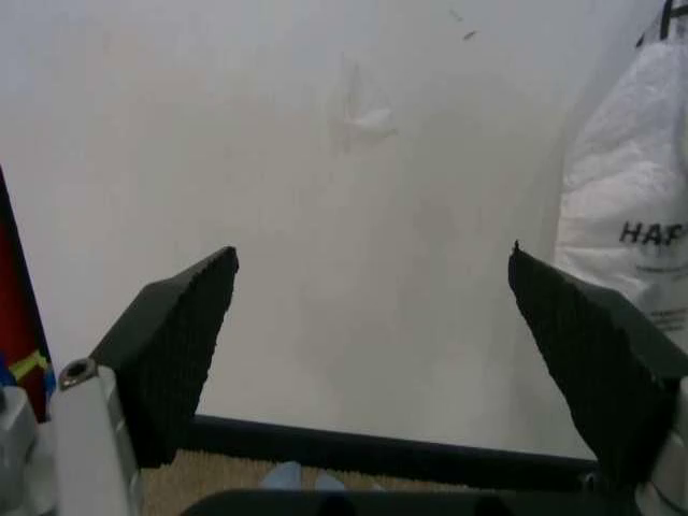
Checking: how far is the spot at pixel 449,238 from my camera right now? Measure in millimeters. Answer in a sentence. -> The depth of the spot at pixel 449,238 is 400 millimeters.
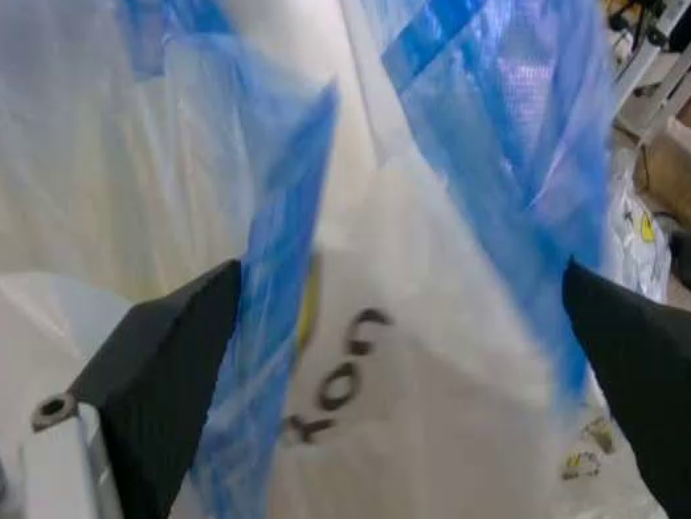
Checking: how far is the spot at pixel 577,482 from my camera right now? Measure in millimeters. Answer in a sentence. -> The depth of the spot at pixel 577,482 is 694 millimeters.
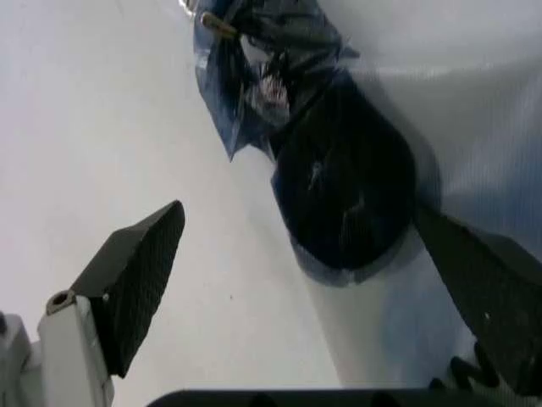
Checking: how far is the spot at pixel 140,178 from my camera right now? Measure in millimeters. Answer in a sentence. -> The depth of the spot at pixel 140,178 is 200 millimeters.
